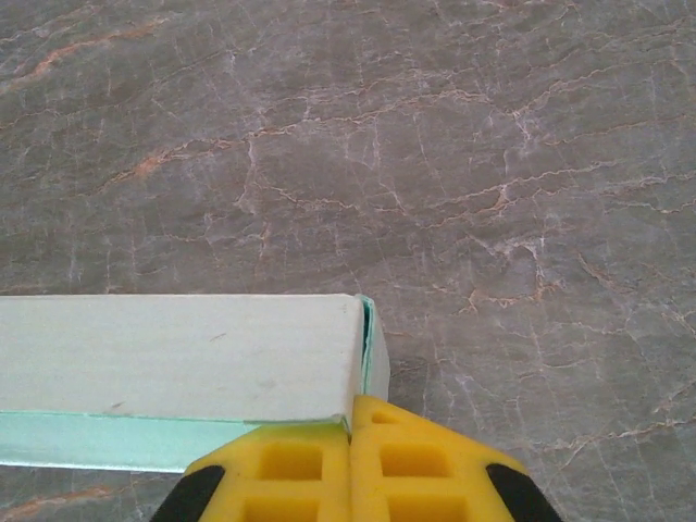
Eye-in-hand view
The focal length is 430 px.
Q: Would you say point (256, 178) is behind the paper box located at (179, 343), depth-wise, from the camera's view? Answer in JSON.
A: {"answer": true}
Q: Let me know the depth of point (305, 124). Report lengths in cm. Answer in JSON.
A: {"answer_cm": 23.8}
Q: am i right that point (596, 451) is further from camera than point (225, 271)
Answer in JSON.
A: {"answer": false}
